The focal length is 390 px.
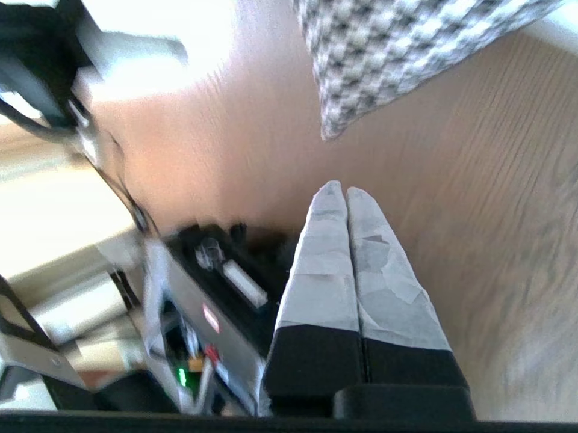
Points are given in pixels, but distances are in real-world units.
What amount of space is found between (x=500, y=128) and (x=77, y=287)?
1.976 meters

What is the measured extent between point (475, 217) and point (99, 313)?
1.947 metres

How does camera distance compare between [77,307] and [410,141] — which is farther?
[77,307]

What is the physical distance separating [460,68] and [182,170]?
746mm

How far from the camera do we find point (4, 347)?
1.543ft

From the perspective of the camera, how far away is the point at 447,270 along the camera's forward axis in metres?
0.491

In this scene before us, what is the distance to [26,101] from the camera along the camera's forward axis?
270mm

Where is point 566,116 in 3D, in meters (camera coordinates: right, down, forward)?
(0.245, -0.088, 0.328)

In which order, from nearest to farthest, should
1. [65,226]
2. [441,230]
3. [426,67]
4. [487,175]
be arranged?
[426,67] < [487,175] < [441,230] < [65,226]

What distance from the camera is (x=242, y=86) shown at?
66.9 centimetres

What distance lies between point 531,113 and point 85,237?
4.576 feet

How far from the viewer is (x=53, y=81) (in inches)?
10.41

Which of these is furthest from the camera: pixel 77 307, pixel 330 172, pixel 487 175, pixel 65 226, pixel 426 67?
pixel 77 307

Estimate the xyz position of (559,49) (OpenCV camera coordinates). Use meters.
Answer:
(0.228, -0.141, 0.314)

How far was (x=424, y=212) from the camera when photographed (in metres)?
0.484

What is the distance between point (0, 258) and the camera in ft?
4.263

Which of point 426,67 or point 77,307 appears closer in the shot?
point 426,67

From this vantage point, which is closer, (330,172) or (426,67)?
(426,67)

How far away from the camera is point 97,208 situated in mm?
1458

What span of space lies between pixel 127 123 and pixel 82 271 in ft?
3.424

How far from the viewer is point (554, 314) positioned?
405 millimetres

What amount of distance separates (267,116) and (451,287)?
0.388 metres

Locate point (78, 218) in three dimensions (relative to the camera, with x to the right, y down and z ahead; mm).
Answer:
(-747, 6, 1426)
